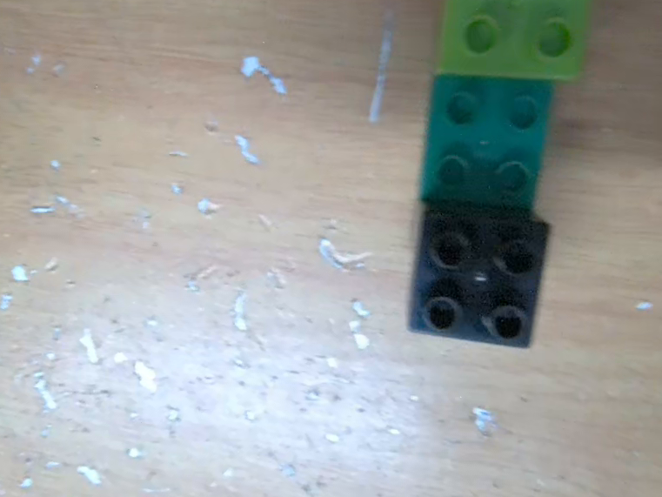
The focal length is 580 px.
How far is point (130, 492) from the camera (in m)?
0.23
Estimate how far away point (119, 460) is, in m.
0.23
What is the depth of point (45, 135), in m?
0.21
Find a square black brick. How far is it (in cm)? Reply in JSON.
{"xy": [482, 250], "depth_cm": 14.8}
